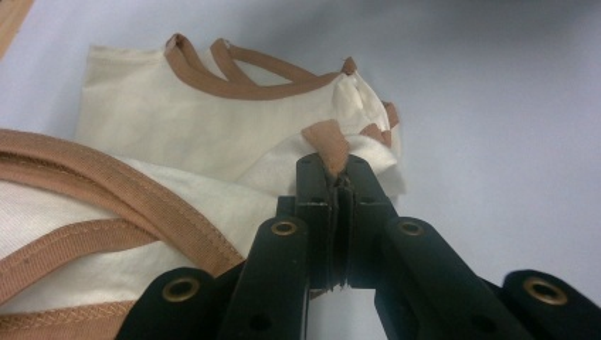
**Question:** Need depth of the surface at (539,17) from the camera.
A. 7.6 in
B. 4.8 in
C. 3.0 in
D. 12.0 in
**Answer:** A

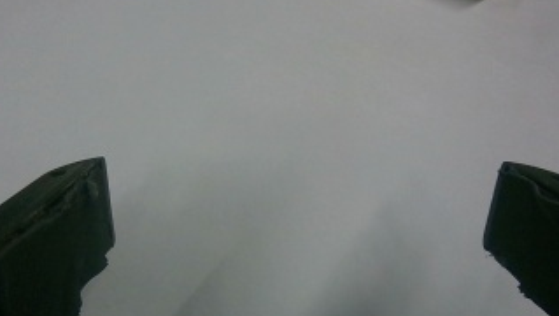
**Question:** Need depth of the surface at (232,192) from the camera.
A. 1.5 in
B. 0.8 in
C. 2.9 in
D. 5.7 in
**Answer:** D

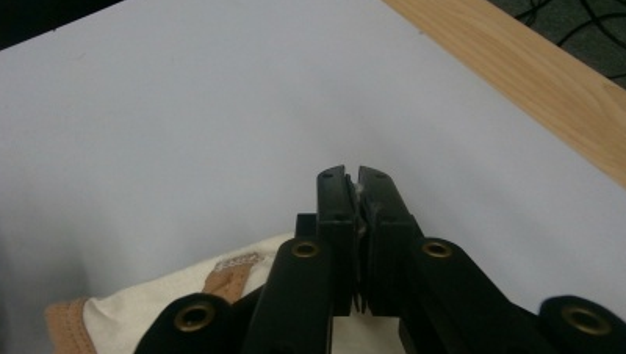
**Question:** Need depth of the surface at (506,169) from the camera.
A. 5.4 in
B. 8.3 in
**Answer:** B

